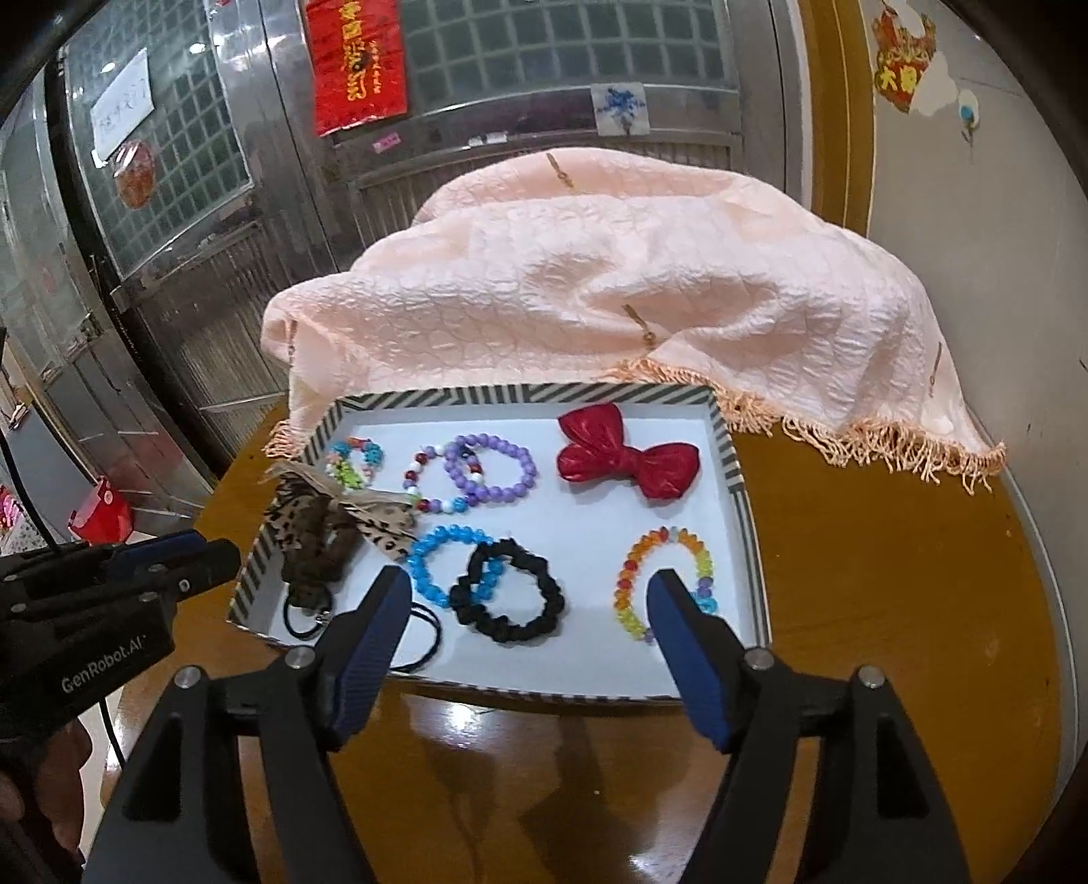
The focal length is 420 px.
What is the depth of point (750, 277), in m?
0.270
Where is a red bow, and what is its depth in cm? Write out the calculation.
Pixel: (630, 460)
Endpoints: (567, 438), (700, 466)
Size in pixels = sqrt((700 - 567)**2 + (466 - 438)**2) = 136 px
Physical size ~ 9.9 cm
Depth = focal length * physical size / size in pixels = 420 * 9.9 / 136 = 30.6 cm
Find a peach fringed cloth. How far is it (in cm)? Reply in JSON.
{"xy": [613, 286], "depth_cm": 34.8}
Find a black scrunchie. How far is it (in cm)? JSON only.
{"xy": [511, 592], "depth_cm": 24.8}
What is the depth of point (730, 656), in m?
0.074
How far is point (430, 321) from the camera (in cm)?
37.5
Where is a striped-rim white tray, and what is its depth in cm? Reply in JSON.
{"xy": [738, 477], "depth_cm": 23.8}
